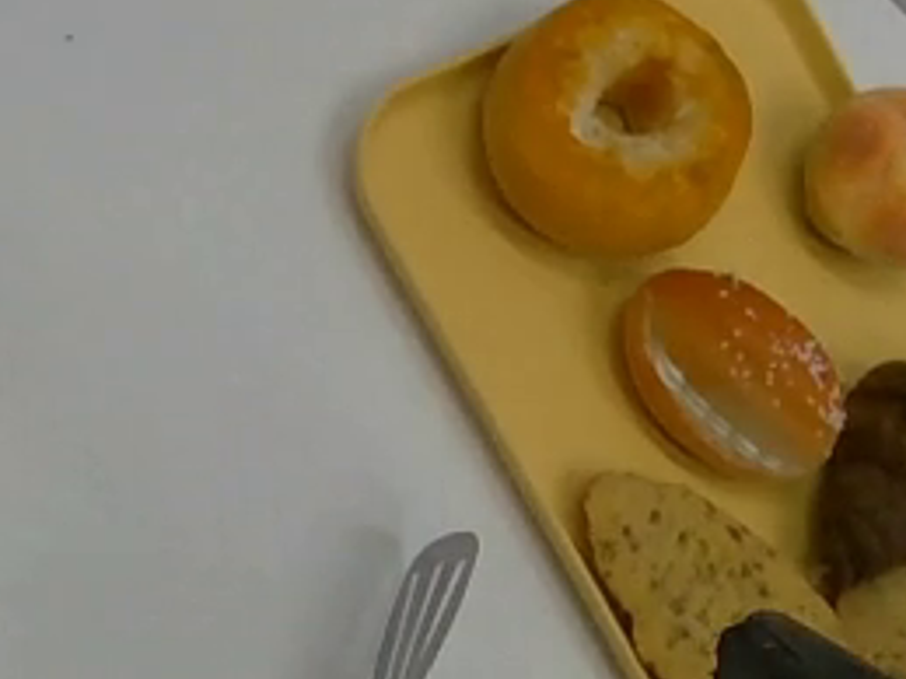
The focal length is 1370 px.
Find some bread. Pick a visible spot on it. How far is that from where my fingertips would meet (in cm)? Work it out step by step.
Where the fingertips would meet: pixel (340, 638), depth ≈ 14.9 cm
Bread: pixel (893, 162), depth ≈ 48.0 cm
Forward = object depth - fingertip depth = 48.0 - 14.9 = 33.1 cm
Right of the fingertips ≈ 18.2 cm
Down from the fingertips ≈ -13.1 cm
Distance = √(forward² + right² + down²) = √(33.1² + 18.2² + (-13.1)²) = 40.0 cm
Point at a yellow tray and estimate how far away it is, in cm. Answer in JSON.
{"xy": [519, 313], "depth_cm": 44.3}
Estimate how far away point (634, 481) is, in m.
0.431
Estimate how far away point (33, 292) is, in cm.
37.3
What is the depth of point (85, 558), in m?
0.364
